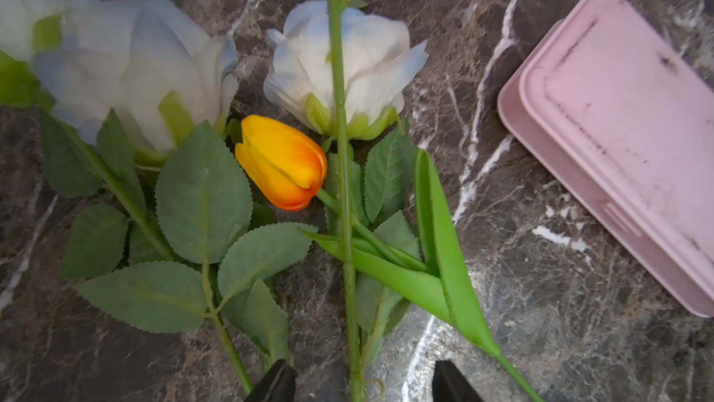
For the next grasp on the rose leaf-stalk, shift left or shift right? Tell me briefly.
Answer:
Going by the photo, left.
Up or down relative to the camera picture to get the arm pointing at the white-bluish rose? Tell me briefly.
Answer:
Shift up.
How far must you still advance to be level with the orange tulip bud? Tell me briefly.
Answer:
53 mm more.
